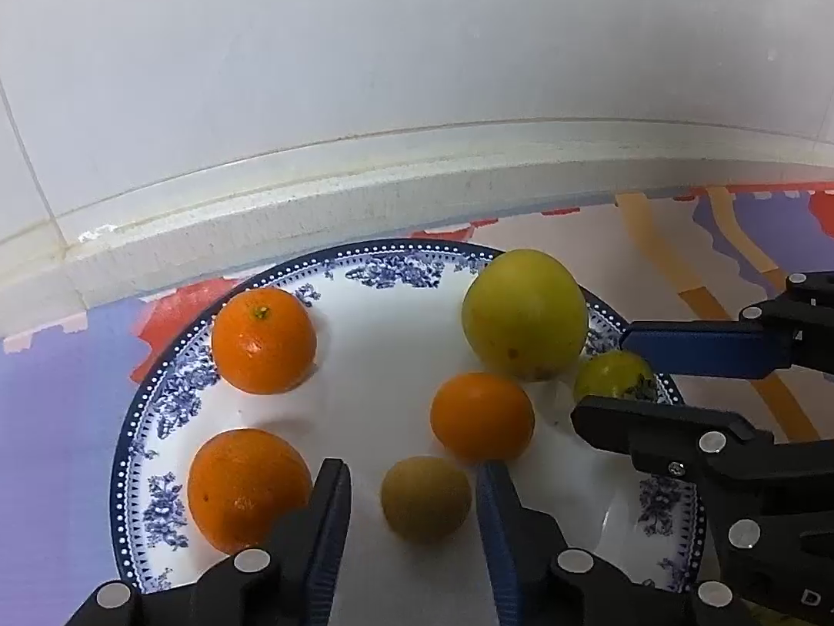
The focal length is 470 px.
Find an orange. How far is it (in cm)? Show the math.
Position in the image: (262, 342)
Endpoints: (263, 288), (263, 393)
Size in pixels = 393 - 288 = 105 px
Physical size ≈ 3.9 cm
Depth = focal length · physical size / size in pixels = 470 · 3.9 / 105 = 17.5 cm
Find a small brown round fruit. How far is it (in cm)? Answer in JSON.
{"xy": [425, 491], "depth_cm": 13.7}
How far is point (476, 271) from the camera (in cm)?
21.9
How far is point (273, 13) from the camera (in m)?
0.152
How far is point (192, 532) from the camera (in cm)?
13.9
